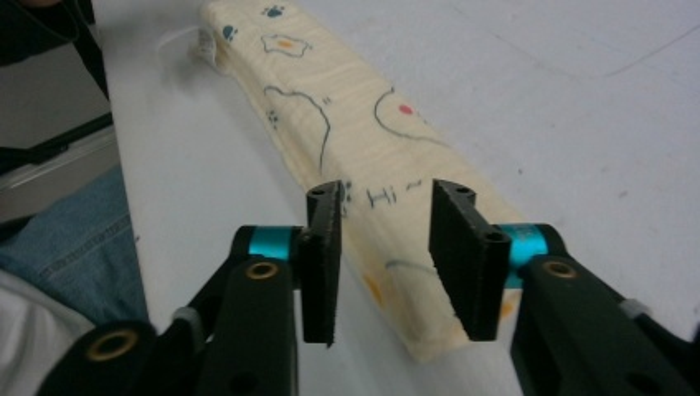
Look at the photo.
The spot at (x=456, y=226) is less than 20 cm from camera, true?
Yes.
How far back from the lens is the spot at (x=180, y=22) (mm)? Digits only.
339
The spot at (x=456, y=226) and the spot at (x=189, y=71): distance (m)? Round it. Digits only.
0.28
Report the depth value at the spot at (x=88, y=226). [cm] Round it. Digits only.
33
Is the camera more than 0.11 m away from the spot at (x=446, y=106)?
Yes.
